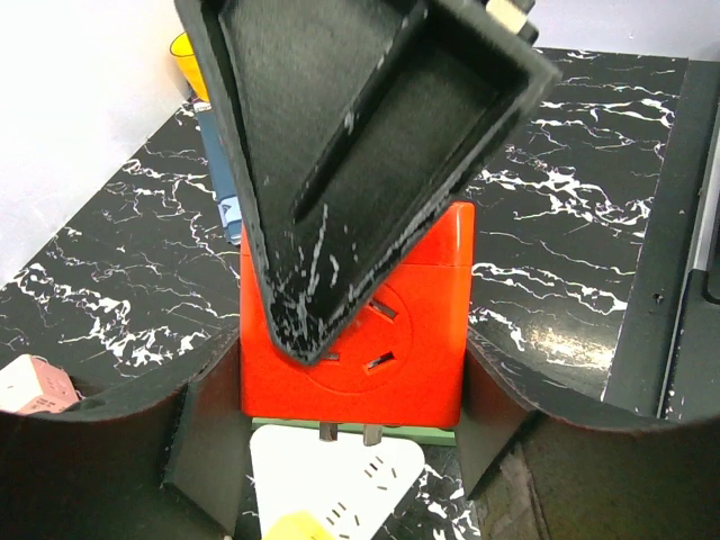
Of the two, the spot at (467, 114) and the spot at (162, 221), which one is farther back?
spot at (162, 221)
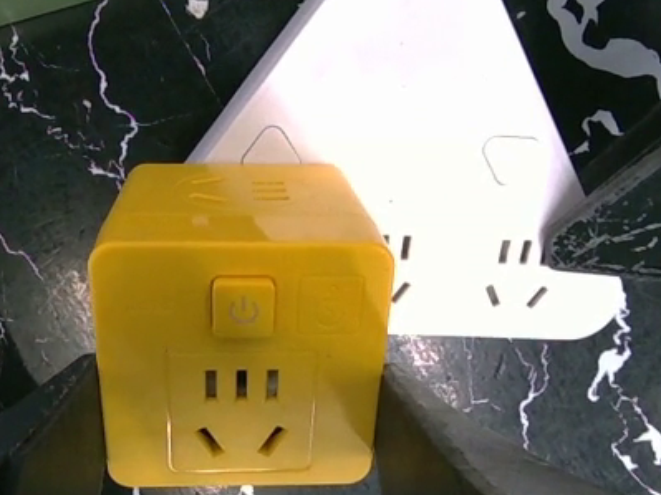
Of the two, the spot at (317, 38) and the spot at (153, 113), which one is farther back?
spot at (153, 113)
